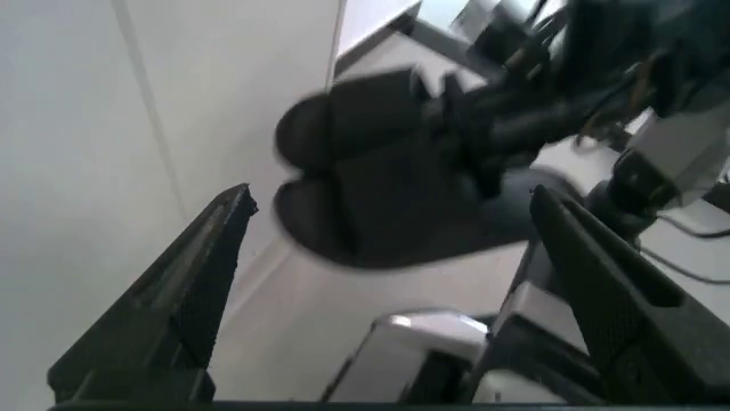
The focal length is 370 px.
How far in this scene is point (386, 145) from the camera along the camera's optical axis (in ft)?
0.980

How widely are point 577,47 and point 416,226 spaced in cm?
16.8

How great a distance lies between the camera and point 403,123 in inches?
11.64

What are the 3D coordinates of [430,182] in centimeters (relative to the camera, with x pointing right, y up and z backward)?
(5.3, 2.4, -29.5)

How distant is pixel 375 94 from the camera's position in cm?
31.8

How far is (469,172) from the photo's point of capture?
0.982ft

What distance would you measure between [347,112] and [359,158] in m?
0.043

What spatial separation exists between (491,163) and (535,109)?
0.050 meters

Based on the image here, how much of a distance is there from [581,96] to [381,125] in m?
0.147

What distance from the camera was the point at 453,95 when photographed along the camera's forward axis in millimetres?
287

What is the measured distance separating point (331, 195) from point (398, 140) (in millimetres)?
72

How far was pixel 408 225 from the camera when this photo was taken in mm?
294

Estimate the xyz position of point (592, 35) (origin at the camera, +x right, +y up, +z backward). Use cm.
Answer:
(15.3, 11.8, -24.5)

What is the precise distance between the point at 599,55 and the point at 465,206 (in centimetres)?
13.8

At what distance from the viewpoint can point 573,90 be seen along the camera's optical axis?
0.264 metres

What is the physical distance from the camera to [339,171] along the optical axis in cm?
30.1

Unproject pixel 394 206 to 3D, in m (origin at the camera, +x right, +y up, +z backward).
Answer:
(0.024, 0.005, -0.297)

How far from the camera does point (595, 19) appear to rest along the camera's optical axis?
0.793ft
